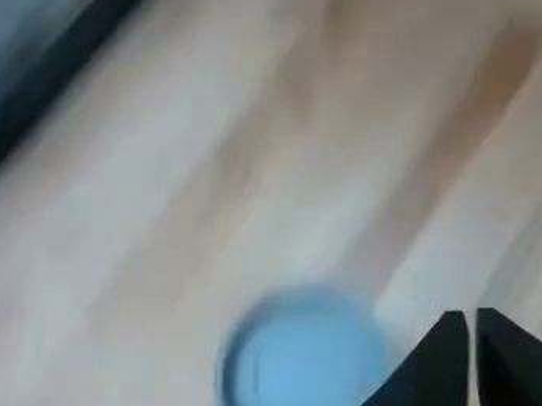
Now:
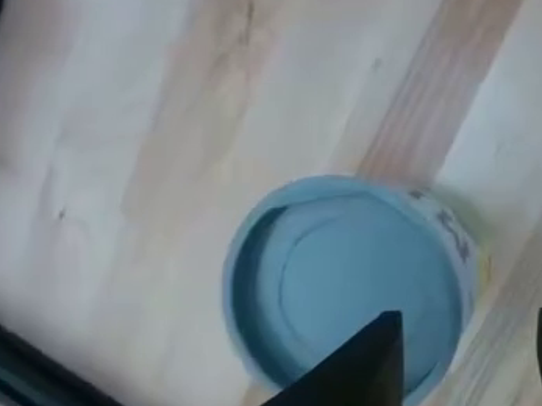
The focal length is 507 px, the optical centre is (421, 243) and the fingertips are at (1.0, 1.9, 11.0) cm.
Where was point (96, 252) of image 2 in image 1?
[42, 345]
